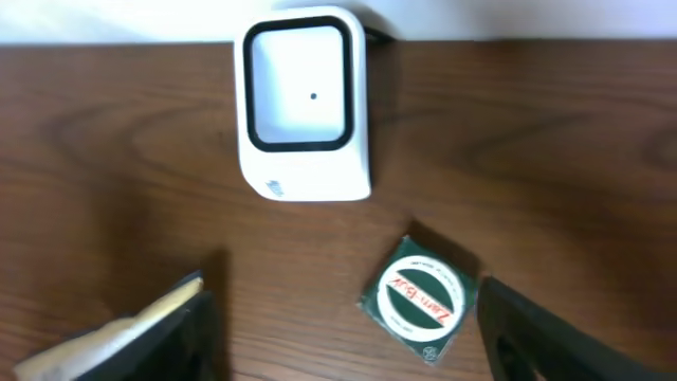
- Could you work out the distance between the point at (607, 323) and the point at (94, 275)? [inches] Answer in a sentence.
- I'd say 16.0 in.
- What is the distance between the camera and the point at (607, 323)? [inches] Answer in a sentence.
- The depth is 9.3 in.
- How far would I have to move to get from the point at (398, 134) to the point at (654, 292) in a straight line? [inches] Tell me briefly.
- About 8.3 in apart.
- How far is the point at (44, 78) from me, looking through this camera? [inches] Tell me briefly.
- About 14.0 in from the camera.
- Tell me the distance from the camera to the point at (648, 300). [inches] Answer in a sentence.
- The point at (648, 300) sits about 9.2 in away.
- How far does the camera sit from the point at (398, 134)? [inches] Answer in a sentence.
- That's 11.3 in.
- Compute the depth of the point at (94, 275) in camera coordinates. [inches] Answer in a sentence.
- The camera is 11.8 in from the point at (94, 275).
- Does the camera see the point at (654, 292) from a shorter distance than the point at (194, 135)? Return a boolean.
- True
